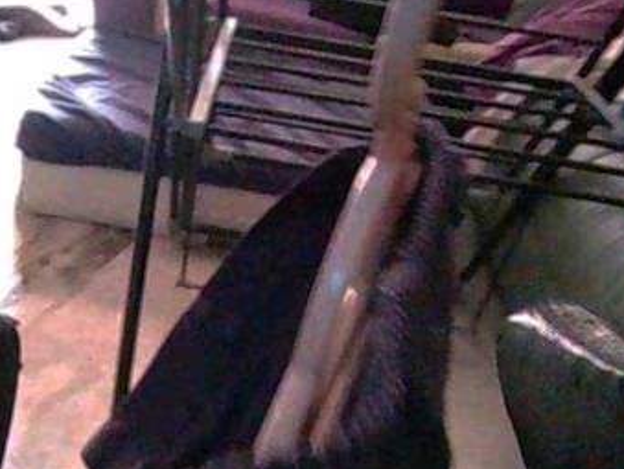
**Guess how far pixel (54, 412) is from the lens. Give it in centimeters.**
Depth: 99.8 centimeters.

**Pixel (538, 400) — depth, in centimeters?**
Approximately 9.4 centimeters.

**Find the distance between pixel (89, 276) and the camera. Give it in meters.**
That's 1.266 meters.

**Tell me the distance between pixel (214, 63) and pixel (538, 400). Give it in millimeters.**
Looks like 783 millimeters.

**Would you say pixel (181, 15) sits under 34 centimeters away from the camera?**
no

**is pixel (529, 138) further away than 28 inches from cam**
yes

